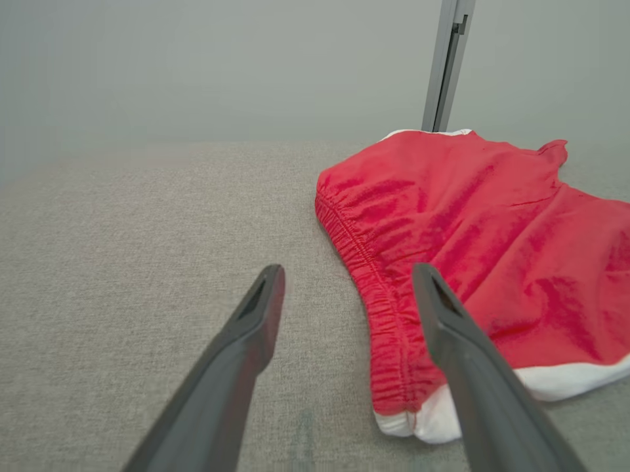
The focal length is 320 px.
Question: Identify the one closer to the camera: the garment at 502,261 or the surface at 244,157.
Answer: garment at 502,261

Question: Please report the distance between the lens and the surface at 73,105. (in m) Roughly is fine. Leave out the unit.
Answer: 0.67

Question: Find the distance between the surface at 140,44 and the camera. (in m) Roughly is fine. Leave out the unit.
Answer: 0.61

